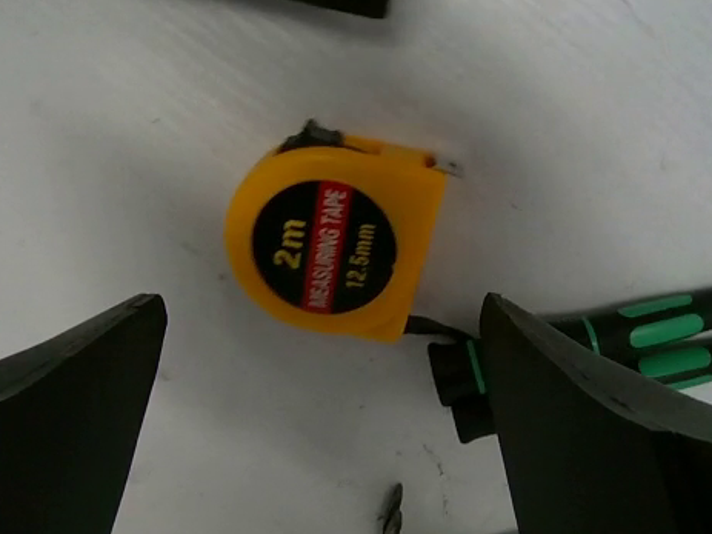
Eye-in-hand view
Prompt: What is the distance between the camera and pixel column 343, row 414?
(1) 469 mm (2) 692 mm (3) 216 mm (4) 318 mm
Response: (3) 216 mm

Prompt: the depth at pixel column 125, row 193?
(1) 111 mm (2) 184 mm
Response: (2) 184 mm

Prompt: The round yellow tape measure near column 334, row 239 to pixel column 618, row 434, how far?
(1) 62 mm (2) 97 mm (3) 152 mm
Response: (2) 97 mm

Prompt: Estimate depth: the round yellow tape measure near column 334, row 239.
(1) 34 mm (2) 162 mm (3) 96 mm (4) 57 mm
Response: (2) 162 mm

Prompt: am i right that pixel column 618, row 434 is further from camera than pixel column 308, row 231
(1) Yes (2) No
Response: (2) No

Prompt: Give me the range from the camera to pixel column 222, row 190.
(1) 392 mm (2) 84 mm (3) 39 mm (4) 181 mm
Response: (4) 181 mm

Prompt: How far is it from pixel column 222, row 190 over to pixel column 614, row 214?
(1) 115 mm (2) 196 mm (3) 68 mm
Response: (1) 115 mm

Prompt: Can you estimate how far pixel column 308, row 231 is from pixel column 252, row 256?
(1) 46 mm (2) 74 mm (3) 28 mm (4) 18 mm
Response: (4) 18 mm

